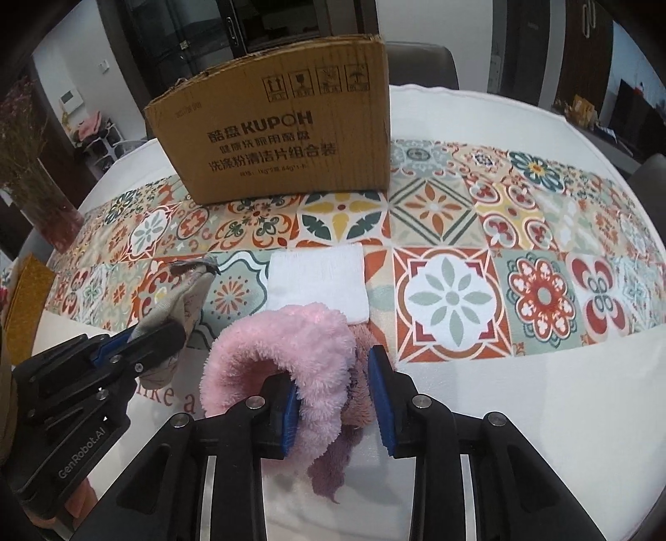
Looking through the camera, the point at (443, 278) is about 0.192 metres away.
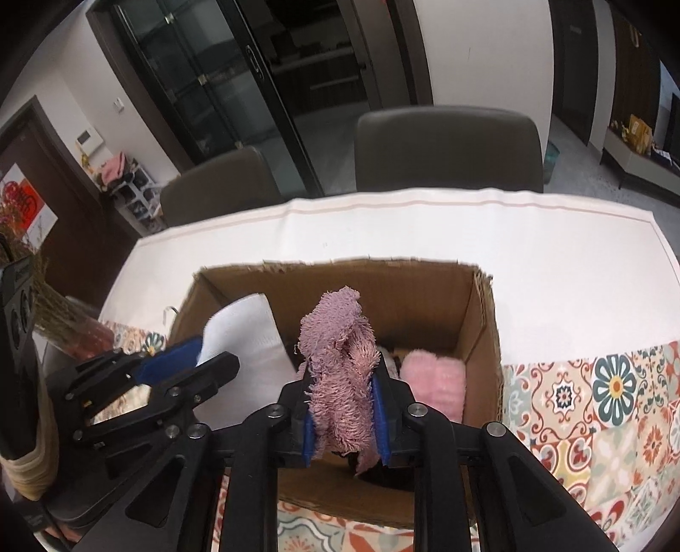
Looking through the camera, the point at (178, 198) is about 0.556 metres away.
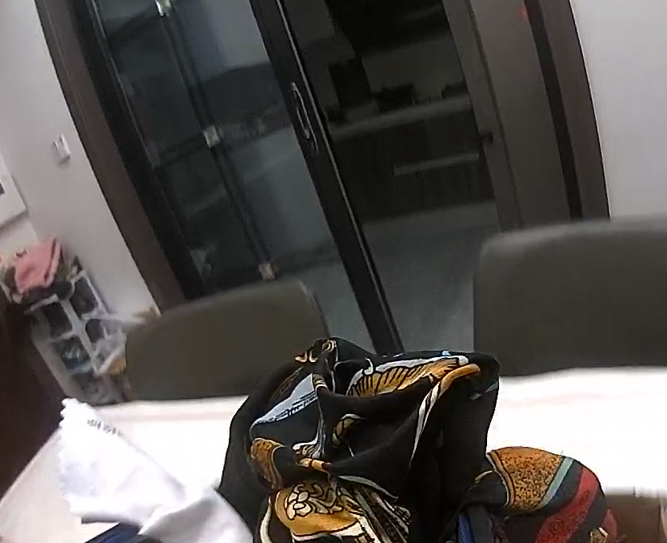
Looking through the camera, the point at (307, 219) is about 1.606 metres away.
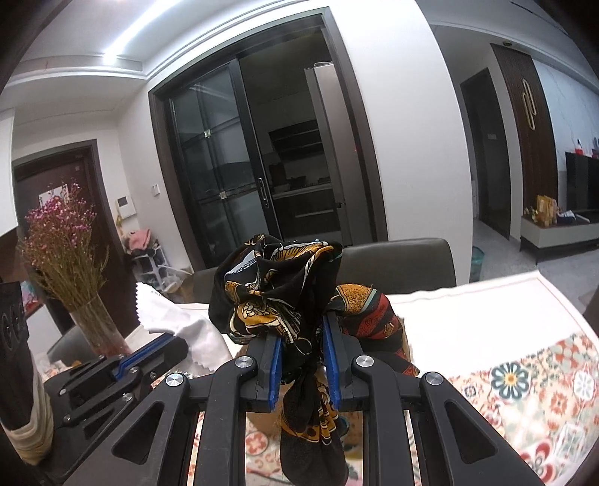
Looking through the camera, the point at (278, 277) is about 0.107 metres away.
